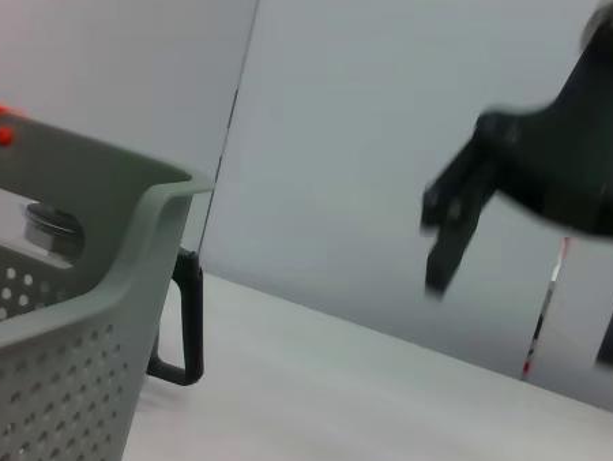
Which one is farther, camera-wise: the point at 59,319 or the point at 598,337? The point at 598,337
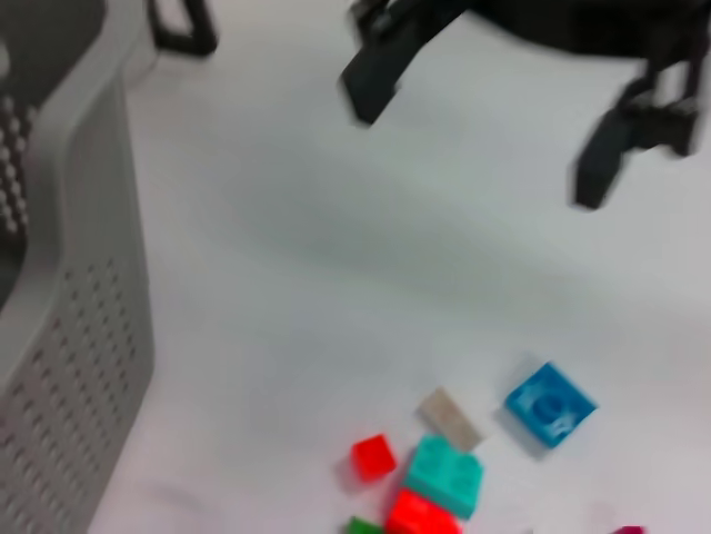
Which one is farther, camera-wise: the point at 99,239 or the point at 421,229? The point at 421,229
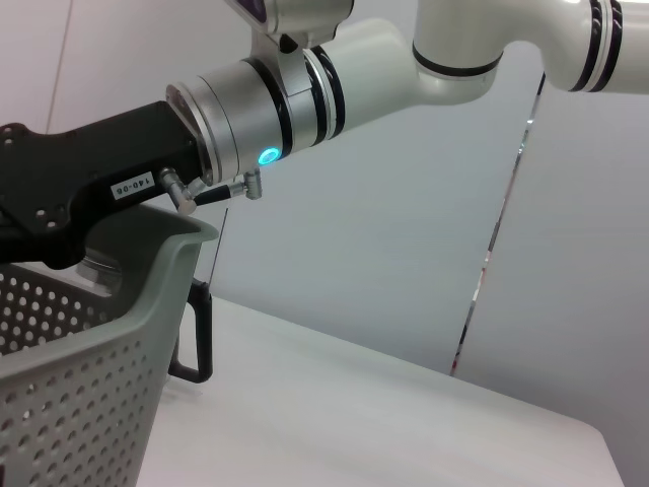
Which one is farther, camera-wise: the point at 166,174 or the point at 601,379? The point at 601,379
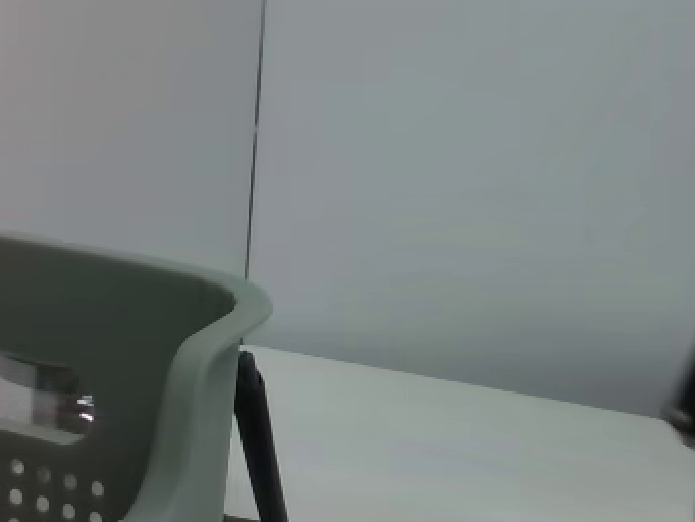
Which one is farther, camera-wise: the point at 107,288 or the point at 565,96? The point at 565,96
